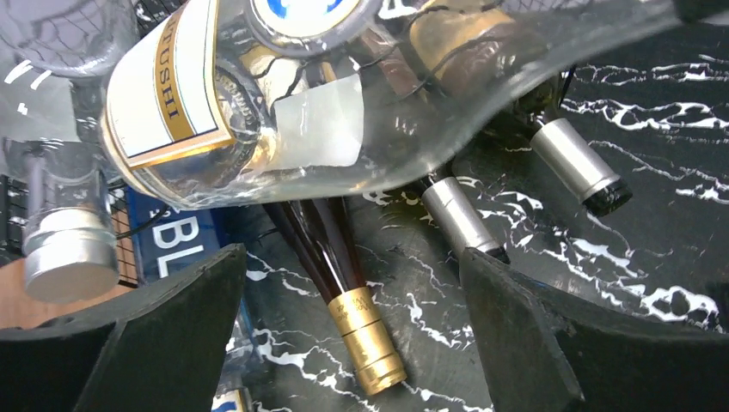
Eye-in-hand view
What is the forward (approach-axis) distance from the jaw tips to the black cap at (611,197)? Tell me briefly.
7.2 centimetres forward.
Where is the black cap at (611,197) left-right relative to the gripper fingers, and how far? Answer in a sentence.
It comes to 16.2 centimetres to the right.
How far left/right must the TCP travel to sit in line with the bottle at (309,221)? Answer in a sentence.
My estimate is 3.2 centimetres to the left.
